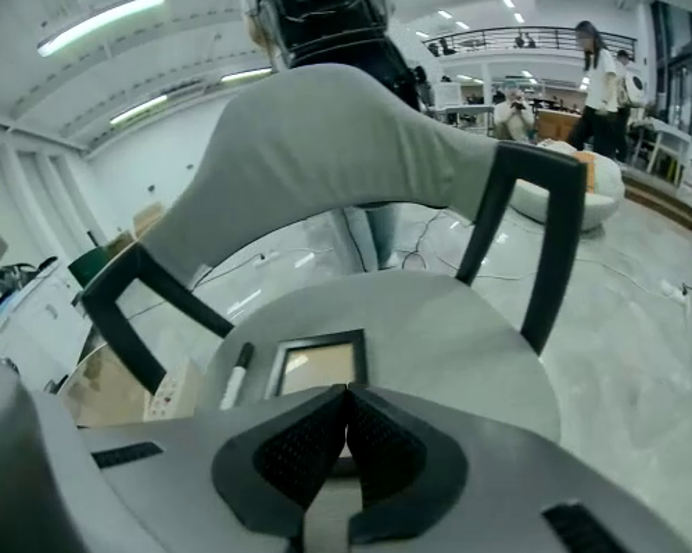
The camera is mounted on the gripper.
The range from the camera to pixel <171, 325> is 110.3 centimetres.
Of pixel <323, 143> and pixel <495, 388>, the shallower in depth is pixel <495, 388>.
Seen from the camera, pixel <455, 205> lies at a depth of 28.1 centimetres.
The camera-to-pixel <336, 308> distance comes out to 30.8 centimetres.
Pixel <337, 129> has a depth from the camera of 31.2 centimetres.
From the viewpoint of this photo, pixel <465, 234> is 114.4 centimetres away.
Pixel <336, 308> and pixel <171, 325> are 138.9 centimetres apart.
